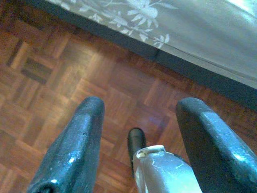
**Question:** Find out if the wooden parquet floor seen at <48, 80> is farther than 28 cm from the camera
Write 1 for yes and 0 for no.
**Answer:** 1

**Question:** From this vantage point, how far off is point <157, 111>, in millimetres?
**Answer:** 675 mm.

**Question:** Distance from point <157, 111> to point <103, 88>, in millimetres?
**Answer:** 245 mm.

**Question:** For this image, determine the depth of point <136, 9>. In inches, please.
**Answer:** 14.1 in.

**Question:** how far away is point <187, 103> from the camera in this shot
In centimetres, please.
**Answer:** 9.5 cm.

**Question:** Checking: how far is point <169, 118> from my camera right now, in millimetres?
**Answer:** 673 mm.

